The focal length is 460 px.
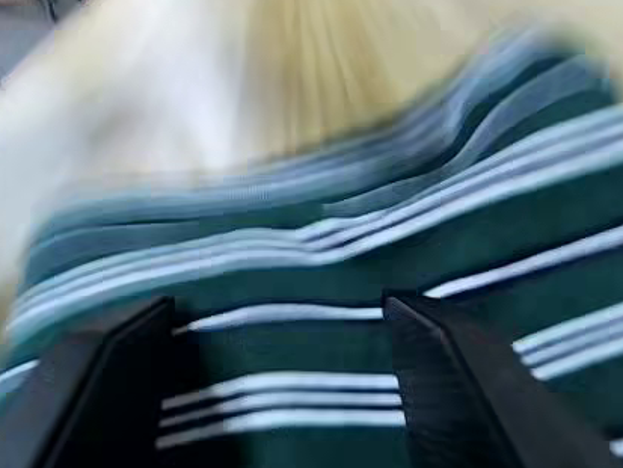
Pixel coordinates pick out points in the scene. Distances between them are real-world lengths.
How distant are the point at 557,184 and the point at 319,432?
0.082 meters

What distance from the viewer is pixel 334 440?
0.087 meters

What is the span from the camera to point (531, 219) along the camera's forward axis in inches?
4.36

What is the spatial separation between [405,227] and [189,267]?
0.058 meters

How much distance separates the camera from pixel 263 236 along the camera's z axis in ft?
0.412

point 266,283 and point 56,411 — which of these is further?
point 266,283

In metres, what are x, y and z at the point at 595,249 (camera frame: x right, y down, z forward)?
(0.062, 0.004, 0.103)

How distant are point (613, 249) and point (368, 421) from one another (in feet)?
0.214

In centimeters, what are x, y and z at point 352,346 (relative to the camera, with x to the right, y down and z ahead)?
(0.9, 2.5, 9.9)

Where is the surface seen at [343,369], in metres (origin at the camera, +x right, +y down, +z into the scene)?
(0.007, 0.029, 0.096)

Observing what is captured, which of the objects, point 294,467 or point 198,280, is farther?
point 198,280

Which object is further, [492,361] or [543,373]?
[543,373]

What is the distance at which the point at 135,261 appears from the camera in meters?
0.129

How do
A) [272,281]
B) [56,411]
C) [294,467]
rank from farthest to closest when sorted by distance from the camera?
[272,281] > [294,467] > [56,411]

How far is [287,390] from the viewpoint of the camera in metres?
0.094

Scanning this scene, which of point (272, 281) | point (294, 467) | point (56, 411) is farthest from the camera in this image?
point (272, 281)

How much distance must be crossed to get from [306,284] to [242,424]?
0.117 ft

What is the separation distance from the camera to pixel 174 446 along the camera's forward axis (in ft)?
0.294

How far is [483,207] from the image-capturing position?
11.7cm

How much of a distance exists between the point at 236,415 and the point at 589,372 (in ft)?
0.231

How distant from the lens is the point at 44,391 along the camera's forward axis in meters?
0.062

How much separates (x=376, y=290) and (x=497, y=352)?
0.133ft

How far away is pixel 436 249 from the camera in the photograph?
114 millimetres
